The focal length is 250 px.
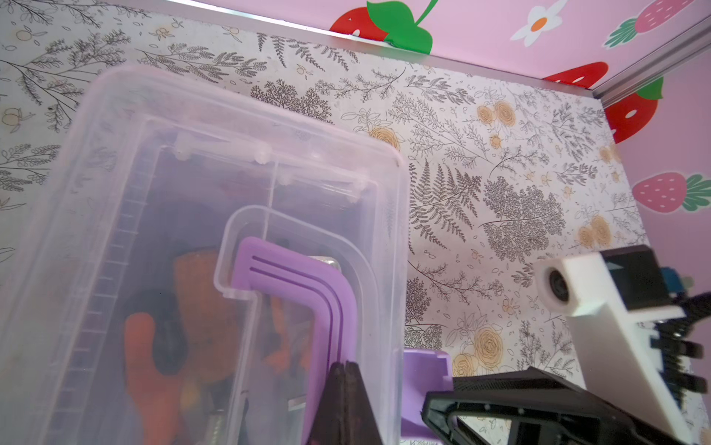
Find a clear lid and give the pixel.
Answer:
(230, 184)

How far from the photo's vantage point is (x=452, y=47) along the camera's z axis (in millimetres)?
361

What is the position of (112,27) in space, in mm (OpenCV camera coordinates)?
(-206, -171, 220)

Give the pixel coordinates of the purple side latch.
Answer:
(423, 370)

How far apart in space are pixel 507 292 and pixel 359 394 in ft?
0.95

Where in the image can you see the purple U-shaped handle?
(293,277)

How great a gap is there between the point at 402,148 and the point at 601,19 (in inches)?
14.04

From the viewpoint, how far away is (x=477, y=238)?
29.7 cm

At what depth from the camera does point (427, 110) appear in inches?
12.46

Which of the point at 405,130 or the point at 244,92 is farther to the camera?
the point at 405,130

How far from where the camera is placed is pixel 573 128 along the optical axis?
1.343 feet

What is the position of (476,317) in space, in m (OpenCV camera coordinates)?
(0.145, 0.086, 0.273)

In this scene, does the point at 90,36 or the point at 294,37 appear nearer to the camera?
the point at 90,36

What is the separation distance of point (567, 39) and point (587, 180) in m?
0.20

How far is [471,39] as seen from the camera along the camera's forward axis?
0.35m

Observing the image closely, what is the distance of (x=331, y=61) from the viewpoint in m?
0.29

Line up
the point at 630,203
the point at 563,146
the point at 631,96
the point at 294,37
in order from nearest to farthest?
the point at 294,37 → the point at 563,146 → the point at 630,203 → the point at 631,96

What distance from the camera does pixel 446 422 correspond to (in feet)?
0.45

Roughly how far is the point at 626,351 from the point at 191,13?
0.41m

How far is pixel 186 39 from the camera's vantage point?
0.24 m
